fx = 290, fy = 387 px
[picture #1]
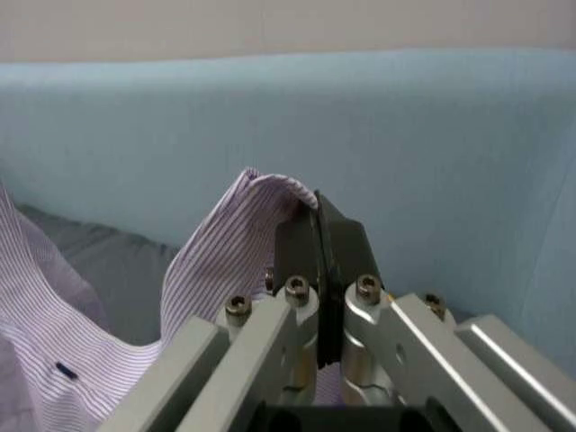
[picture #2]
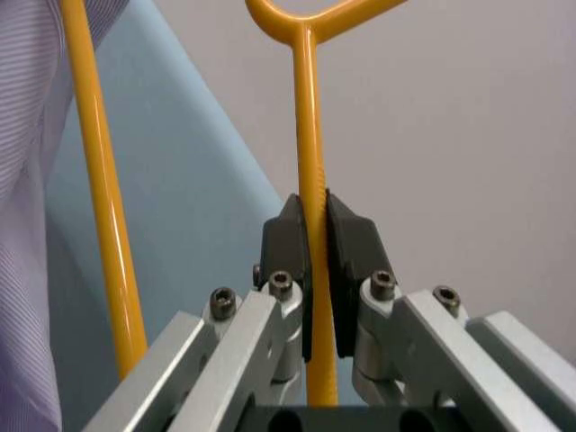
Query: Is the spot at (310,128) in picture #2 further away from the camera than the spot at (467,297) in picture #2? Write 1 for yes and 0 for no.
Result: 0
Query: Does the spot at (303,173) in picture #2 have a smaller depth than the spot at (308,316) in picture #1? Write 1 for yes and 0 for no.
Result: 0
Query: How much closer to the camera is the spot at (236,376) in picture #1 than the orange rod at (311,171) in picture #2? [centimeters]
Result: 6.9 cm
